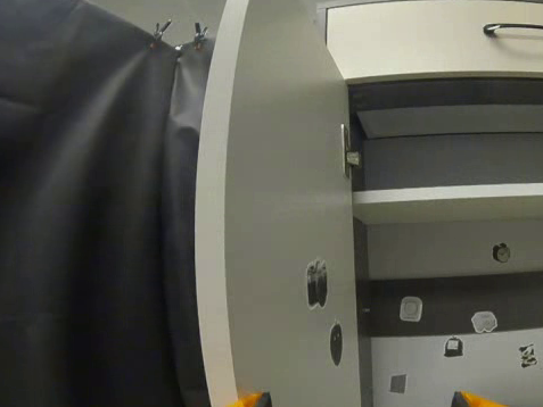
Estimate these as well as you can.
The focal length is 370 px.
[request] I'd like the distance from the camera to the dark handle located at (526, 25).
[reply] ~0.316 m
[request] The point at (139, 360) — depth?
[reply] ~0.635 m
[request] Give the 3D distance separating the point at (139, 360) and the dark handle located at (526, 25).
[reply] ~0.889 m
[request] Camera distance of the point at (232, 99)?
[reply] ~0.156 m
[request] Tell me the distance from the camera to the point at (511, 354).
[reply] ~0.501 m
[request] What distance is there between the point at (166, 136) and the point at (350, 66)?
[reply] ~0.524 m
